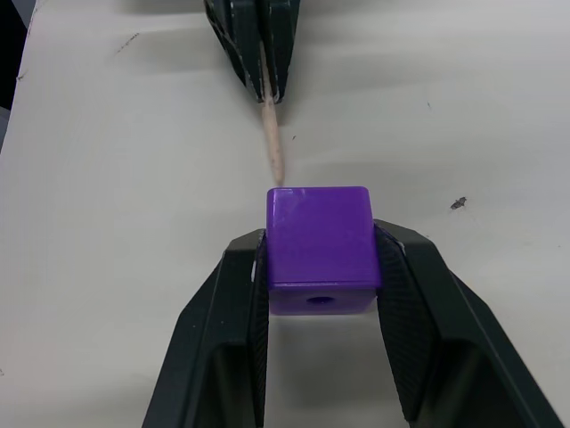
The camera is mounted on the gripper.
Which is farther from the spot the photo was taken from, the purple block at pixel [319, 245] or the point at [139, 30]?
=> the point at [139, 30]
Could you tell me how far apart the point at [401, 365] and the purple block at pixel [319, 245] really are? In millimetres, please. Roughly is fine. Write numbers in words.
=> thirty-two millimetres
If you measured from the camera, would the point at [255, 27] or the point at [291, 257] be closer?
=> the point at [291, 257]
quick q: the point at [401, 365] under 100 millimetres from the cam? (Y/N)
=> Y
